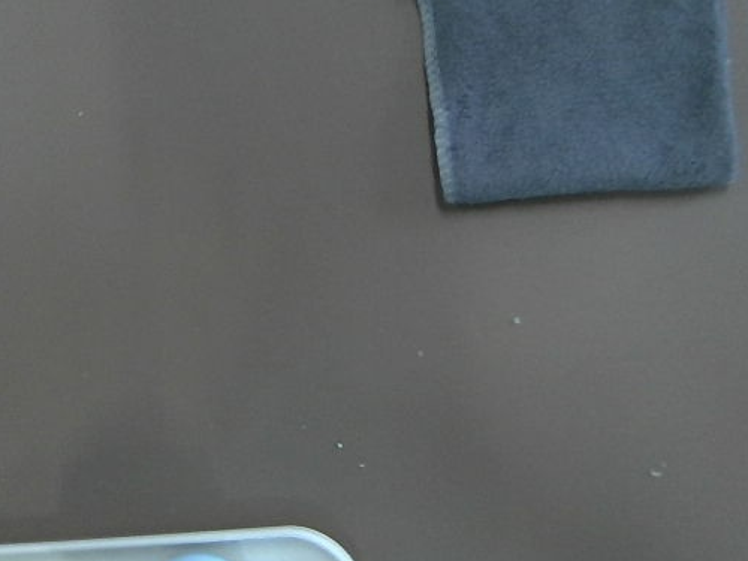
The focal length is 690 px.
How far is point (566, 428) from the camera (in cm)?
29.6
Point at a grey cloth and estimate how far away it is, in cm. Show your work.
Position in the image: (576, 44)
Endpoints: (426, 57), (724, 36)
Span in the image = √((724 − 426)² + (57 − 36)²) = 299 px
Actual span ≈ 12.4 cm
Distance from the camera = focal length × actual span ÷ span in the image = 690 × 12.4 ÷ 299 = 28.6 cm
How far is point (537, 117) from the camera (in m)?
0.297
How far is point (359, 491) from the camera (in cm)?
30.7
